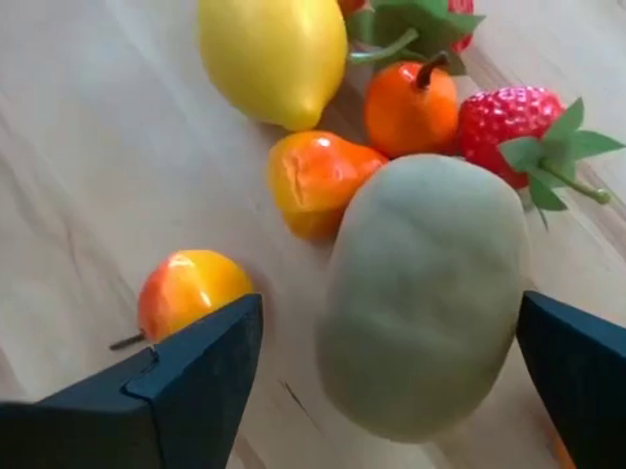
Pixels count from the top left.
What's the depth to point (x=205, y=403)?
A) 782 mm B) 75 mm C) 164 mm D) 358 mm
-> B
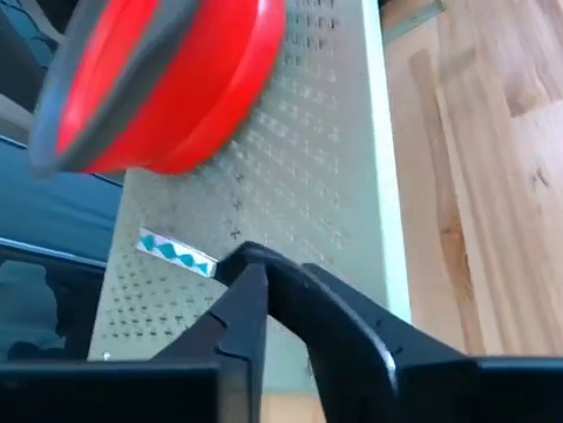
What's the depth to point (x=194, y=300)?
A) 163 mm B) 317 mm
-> A
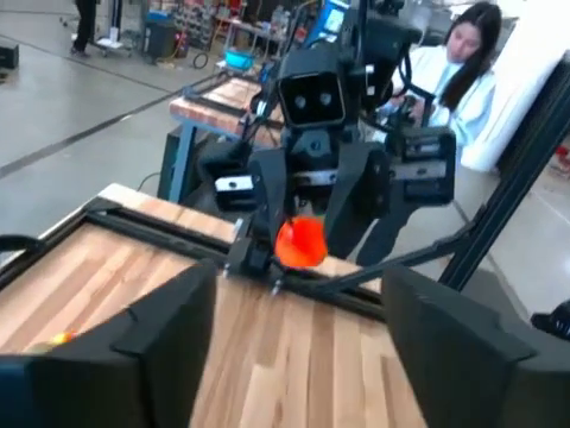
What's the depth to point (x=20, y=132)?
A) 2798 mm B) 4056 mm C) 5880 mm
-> A
